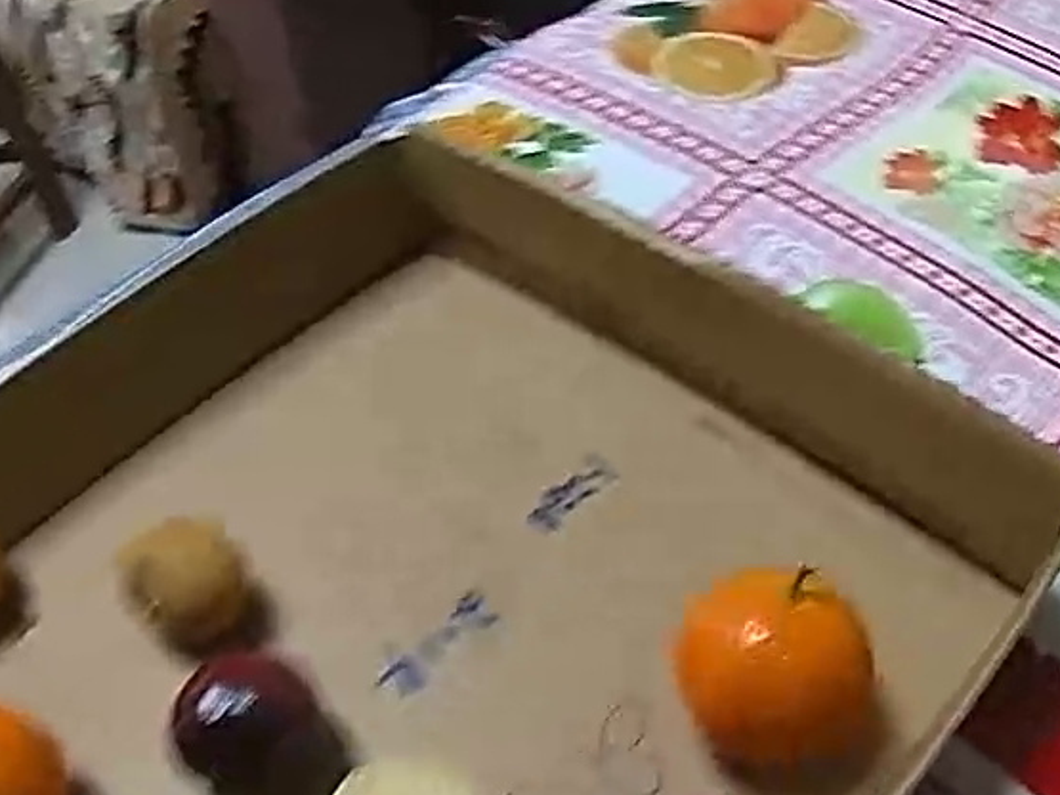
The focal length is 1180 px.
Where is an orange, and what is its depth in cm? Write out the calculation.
Location: (776, 671)
Opposite edges: (754, 572), (795, 766)
Apparent span = sqrt((795 - 754)^2 + (766 - 572)^2) = 198 px
Actual span: about 3.5 cm
Distance from the camera = focal length * actual span / apparent span = 1180 * 3.5 / 198 = 20.9 cm
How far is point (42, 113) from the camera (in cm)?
183.4
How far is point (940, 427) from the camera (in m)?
0.22
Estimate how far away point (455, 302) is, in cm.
30.9
